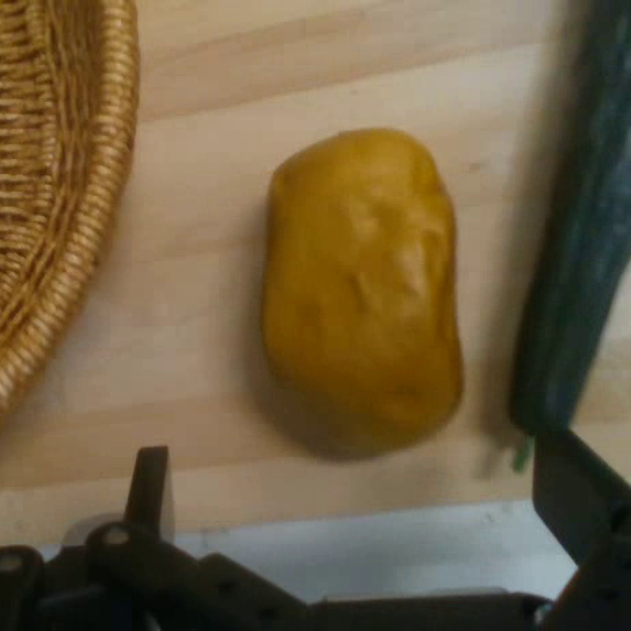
1. Next: overall length of the potato. Reply in plain English.
Best guess, 0.093 m.
2. What's the potato's width? Reply in plain English.
0.052 m wide.
